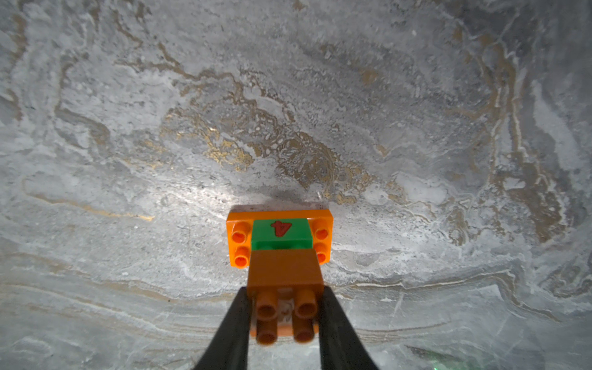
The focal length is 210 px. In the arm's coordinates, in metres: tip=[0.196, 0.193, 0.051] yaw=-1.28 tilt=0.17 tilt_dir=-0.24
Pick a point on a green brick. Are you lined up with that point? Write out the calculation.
Green brick: pixel (282, 235)
Going straight down, the gripper lands at: (288, 299)
Offset right in the picture ≈ -0.002 m
Offset up in the picture ≈ 0.019 m
Picture right, in the arm's axes = (cos(yaw), sin(yaw)) = (cos(-1.28), sin(-1.28)) = (0.287, -0.958)
Picture up, in the arm's axes = (-sin(yaw), cos(yaw)) = (0.958, 0.287)
Move = offset right × picture right + offset up × picture up = -0.002 × (0.287, -0.958) + 0.019 × (0.958, 0.287) = (0.018, 0.007) m
New position = tip + move = (0.196, 0.193) + (0.018, 0.007) = (0.214, 0.200) m
Length of the move = √(0.018² + 0.007²) = 0.019 m
Lined up (within 0.02 m)? 0.019 < 0.02, so yes
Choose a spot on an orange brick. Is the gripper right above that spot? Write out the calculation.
Orange brick: pixel (285, 269)
Going straight down, the gripper lands at: (288, 299)
Offset right in the picture ≈ -0.001 m
Offset up in the picture ≈ 0.017 m
Picture right, in the arm's axes = (cos(yaw), sin(yaw)) = (cos(-1.28), sin(-1.28)) = (0.287, -0.958)
Picture up, in the arm's axes = (-sin(yaw), cos(yaw)) = (0.958, 0.287)
Move = offset right × picture right + offset up × picture up = -0.001 × (0.287, -0.958) + 0.017 × (0.958, 0.287) = (0.016, 0.006) m
New position = tip + move = (0.196, 0.193) + (0.016, 0.006) = (0.212, 0.199) m
Length of the move = √(0.016² + 0.006²) = 0.017 m
Lined up (within 0.02 m)? 0.017 < 0.02, so yes
